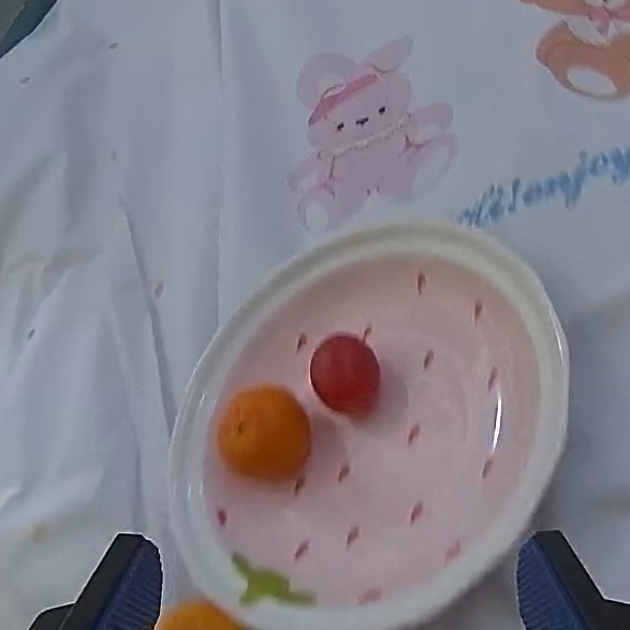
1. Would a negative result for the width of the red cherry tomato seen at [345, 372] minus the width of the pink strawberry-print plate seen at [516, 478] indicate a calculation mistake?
No
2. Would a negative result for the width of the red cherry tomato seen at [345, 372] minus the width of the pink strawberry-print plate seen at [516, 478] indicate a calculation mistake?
No
